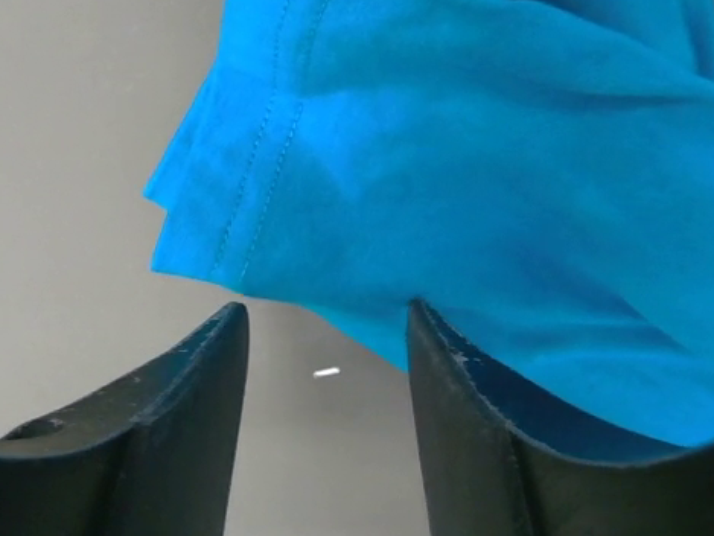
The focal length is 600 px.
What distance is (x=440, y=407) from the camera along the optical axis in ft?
0.361

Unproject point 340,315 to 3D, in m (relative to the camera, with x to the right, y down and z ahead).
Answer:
(-0.004, 0.012, 0.155)

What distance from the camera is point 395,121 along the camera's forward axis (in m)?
0.130

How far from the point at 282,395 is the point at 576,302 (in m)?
0.090

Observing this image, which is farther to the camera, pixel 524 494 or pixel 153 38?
pixel 153 38

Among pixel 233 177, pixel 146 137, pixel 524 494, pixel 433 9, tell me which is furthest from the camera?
pixel 146 137

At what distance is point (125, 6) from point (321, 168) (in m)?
0.066

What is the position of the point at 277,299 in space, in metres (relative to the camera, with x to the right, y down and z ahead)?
(-0.019, 0.007, 0.146)

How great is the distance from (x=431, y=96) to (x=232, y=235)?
0.053 meters

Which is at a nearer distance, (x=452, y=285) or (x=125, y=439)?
(x=125, y=439)

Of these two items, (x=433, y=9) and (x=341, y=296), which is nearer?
(x=433, y=9)

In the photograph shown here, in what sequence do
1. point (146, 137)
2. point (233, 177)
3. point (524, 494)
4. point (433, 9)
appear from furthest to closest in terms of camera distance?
1. point (146, 137)
2. point (233, 177)
3. point (433, 9)
4. point (524, 494)

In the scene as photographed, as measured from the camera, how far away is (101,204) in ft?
0.542

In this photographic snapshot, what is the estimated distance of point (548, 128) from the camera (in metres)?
0.123

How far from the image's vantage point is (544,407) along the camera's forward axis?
88 millimetres

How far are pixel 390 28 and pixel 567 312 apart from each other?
8.6 cm

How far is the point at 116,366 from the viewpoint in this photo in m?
0.185

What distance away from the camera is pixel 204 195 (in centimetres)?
13.4

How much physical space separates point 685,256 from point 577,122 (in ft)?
0.137

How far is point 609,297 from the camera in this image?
0.146 meters

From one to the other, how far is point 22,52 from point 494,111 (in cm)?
12.2

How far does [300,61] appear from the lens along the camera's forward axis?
0.383 feet

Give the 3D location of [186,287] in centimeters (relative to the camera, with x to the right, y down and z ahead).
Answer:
(-5.0, 0.5, 17.3)
